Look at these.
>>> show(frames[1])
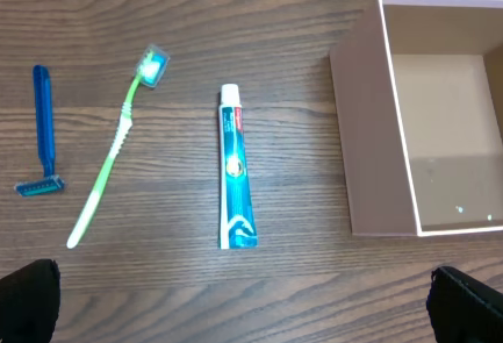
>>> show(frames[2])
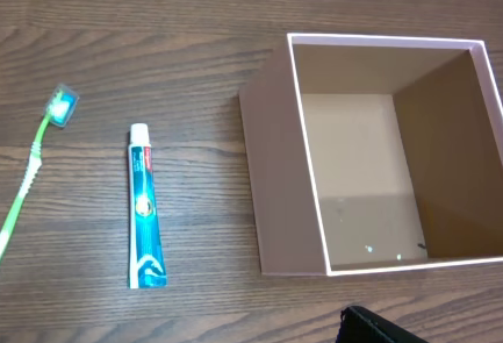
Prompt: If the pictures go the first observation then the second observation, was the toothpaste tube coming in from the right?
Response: Yes

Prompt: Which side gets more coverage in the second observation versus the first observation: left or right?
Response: Right

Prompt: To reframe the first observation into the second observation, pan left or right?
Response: Right

